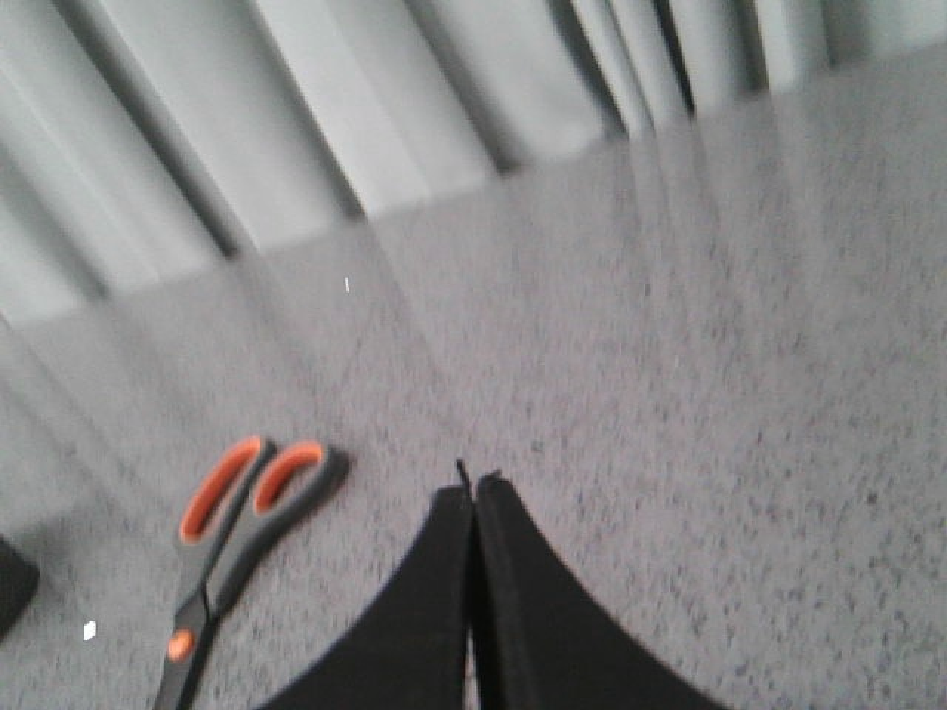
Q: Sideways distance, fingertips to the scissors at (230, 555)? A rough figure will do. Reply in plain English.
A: For the fingers to line up with the scissors at (230, 555), the hand should shift 4 in left.
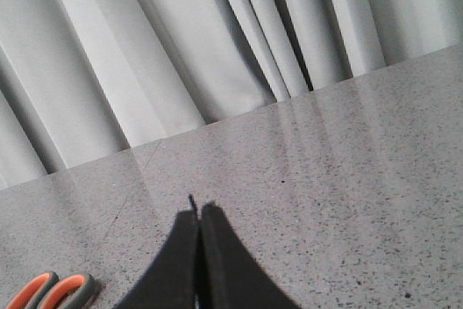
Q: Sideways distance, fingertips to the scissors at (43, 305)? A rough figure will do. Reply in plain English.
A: For the fingers to line up with the scissors at (43, 305), the hand should shift 5 in left.
